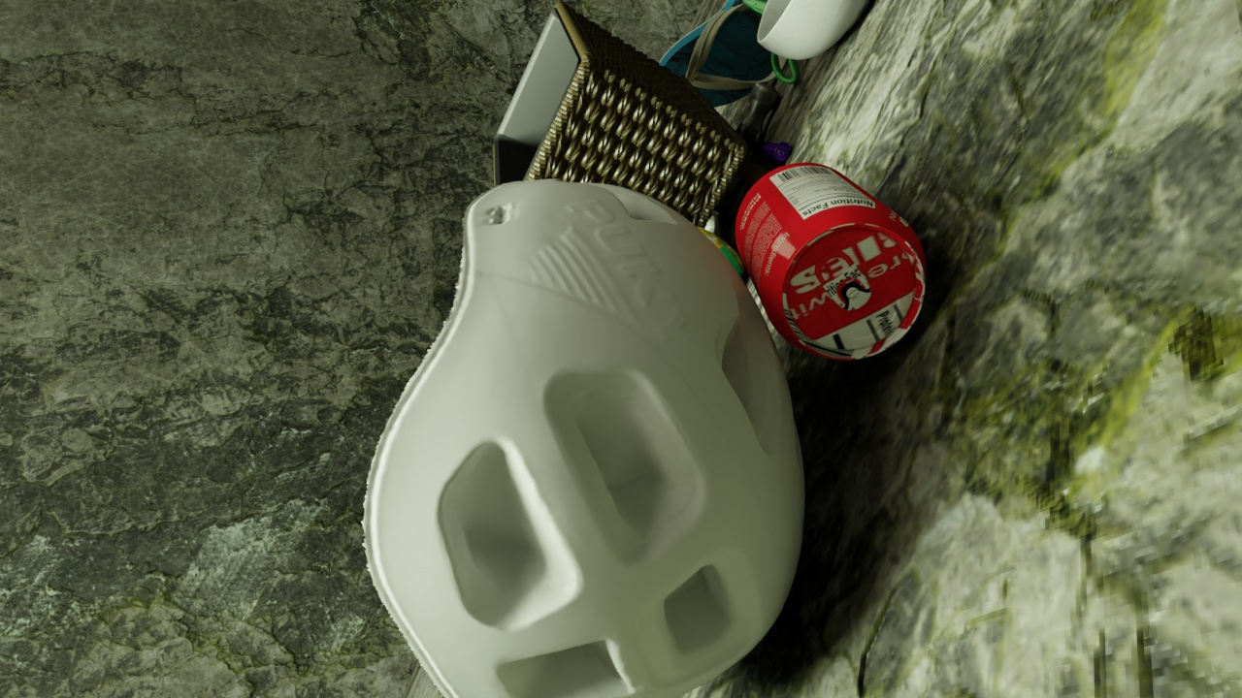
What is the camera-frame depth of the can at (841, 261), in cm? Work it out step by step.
Edge pixels: (828, 166), (828, 358)
Real span across the line of sight ≈ 9.7 cm
Apparent span = 358 - 166 = 192 px
Focal length ≈ 890 px
Depth = focal length · real span / apparent span = 890 · 9.7 / 192 = 45.0 cm
